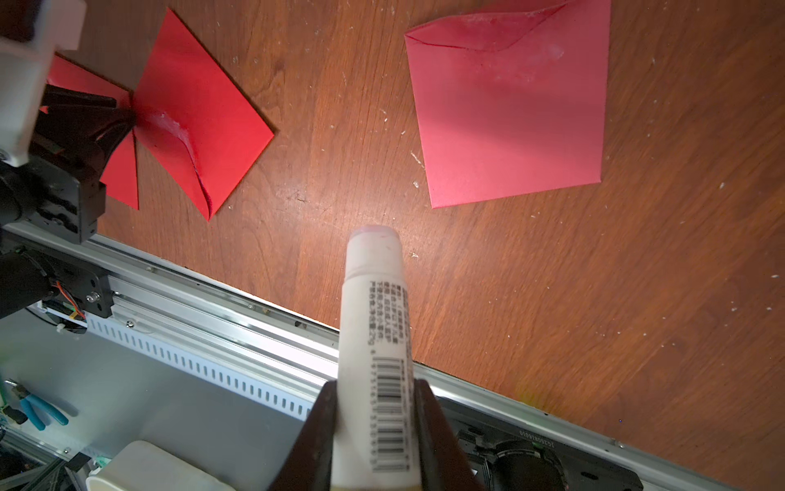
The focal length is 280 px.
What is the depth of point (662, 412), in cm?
22.6
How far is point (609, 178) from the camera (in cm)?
17.4
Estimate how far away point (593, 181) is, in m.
0.176
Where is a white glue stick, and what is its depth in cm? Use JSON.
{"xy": [374, 440], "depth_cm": 6.7}
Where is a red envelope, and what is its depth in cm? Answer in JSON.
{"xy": [511, 72], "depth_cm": 16.5}
